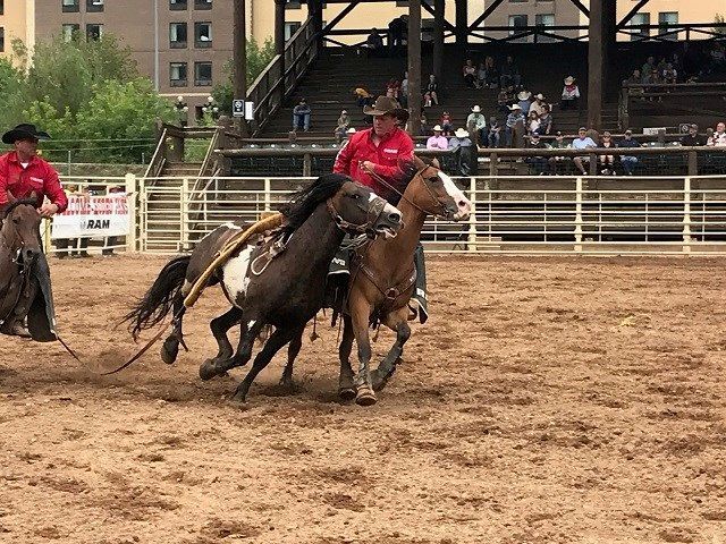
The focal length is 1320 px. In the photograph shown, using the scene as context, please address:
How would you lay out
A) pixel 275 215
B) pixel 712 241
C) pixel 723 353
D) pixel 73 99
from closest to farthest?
pixel 275 215 → pixel 723 353 → pixel 712 241 → pixel 73 99

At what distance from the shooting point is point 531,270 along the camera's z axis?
18.8 m

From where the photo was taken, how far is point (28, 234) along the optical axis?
9.16 meters

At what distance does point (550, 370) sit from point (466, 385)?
1.03m

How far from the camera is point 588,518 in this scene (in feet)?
18.4

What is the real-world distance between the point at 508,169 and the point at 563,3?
4489cm

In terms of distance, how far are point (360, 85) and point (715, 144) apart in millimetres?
11825

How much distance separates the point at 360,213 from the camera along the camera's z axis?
26.8 feet

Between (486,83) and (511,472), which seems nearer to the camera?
(511,472)

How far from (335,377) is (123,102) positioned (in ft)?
138

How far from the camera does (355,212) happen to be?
322 inches

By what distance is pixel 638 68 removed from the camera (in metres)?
32.7

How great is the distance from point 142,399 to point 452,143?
16347 millimetres

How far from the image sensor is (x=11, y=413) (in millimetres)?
7980

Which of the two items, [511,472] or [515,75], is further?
[515,75]

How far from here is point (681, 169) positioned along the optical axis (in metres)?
22.8

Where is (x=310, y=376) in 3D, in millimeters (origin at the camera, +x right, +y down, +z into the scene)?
(-389, 775, 9766)

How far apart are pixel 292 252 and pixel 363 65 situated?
87.3ft

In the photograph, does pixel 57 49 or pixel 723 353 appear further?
pixel 57 49

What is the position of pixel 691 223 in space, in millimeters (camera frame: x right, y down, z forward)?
(5283, -776, 21281)

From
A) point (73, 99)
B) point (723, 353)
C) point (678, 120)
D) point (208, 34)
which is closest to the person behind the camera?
point (723, 353)

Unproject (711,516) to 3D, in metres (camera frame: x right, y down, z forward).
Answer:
(1.48, 1.04, 5.63)

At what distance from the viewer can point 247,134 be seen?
29375 millimetres
